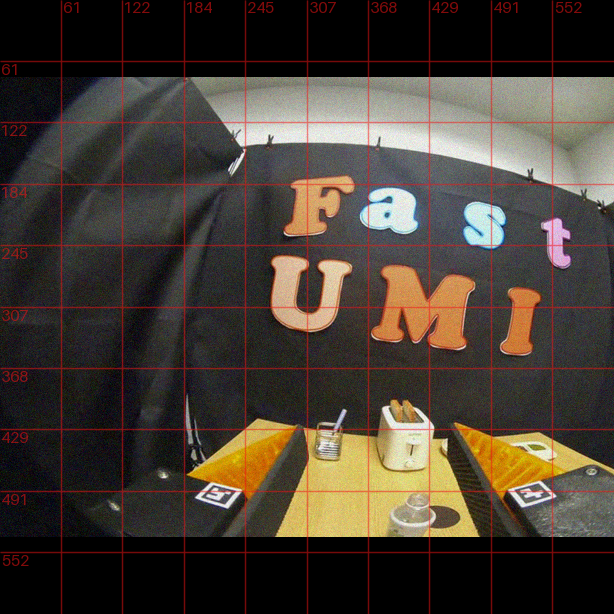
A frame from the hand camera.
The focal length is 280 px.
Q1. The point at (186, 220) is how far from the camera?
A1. 94.6 cm.

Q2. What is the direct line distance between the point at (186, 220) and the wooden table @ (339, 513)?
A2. 111.5 cm.

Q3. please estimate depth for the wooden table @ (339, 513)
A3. 38.6 cm.

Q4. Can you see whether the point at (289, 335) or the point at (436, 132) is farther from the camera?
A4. The point at (436, 132).

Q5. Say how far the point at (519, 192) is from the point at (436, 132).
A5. 68.5 cm.

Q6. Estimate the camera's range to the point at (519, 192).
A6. 86.3 cm.

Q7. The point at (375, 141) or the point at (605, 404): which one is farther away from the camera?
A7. The point at (375, 141).

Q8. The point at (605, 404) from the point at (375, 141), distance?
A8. 190.7 cm.

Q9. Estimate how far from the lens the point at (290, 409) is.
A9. 93.4 cm.

